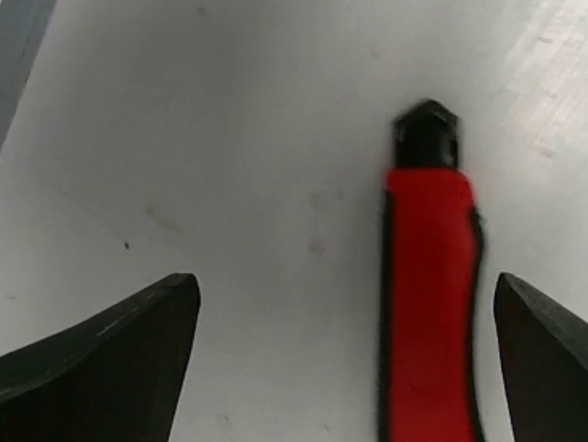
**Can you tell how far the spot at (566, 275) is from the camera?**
199 millimeters.

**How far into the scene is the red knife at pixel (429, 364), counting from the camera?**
197 millimeters.

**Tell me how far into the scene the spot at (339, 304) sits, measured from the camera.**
217 millimeters.

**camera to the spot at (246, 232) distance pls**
214 millimeters.

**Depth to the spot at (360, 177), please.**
201 millimeters.

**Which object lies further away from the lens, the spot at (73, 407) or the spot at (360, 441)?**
The spot at (360, 441).

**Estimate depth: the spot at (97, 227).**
223 millimeters.

